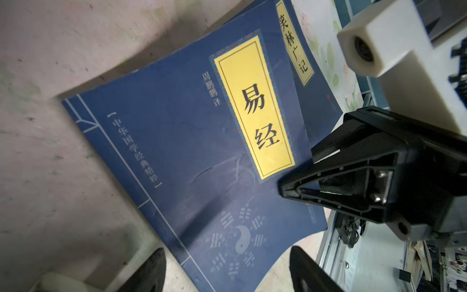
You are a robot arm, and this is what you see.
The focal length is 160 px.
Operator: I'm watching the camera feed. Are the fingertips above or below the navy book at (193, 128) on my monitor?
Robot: The fingertips appear below the navy book at (193, 128) in the shot.
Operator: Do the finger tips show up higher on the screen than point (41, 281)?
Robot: Yes.
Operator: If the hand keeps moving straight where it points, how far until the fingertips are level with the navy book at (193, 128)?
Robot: 43 millimetres in the pointing direction.
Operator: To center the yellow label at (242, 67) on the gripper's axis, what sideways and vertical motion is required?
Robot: The gripper should go 11 millimetres to the right and 90 millimetres up.
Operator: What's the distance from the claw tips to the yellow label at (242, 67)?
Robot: About 108 millimetres.
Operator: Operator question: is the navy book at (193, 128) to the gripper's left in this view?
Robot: Yes
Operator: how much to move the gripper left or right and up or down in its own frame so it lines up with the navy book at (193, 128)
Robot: Aligning the claw with the navy book at (193, 128) in gripper coordinates takes 21 millimetres to the left and 56 millimetres up.
